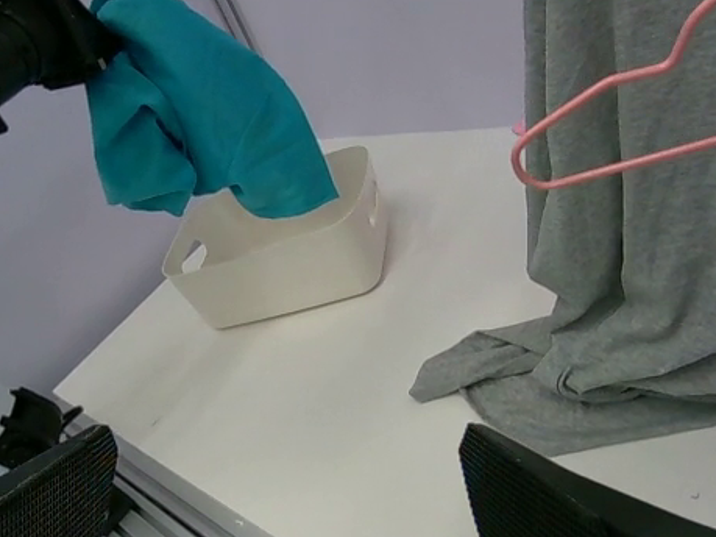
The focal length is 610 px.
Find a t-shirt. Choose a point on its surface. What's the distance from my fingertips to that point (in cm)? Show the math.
Where the fingertips would meet: at (282, 437), depth ≈ 14.9 cm
T-shirt: at (216, 125), depth ≈ 61.5 cm
Forward = object depth - fingertip depth = 61.5 - 14.9 = 46.6 cm
Right of the fingertips ≈ -7.3 cm
Down from the fingertips ≈ -25.4 cm
Straight-line distance = √(forward² + right² + down²) = √(46.6² + (-7.3)² + (-25.4)²) = 53.6 cm
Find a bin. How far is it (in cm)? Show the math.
Pixel: (284, 258)
Edge pixels: (166, 277), (384, 212)
Span in pixels = √((384 - 166)² + (277 - 212)²) = 227 px
Real span ≈ 29.8 cm
Depth = focal length · real span / span in pixels = 610 · 29.8 / 227 = 80.1 cm
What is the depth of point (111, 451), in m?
0.152
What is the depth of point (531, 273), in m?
0.501
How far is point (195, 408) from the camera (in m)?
0.787
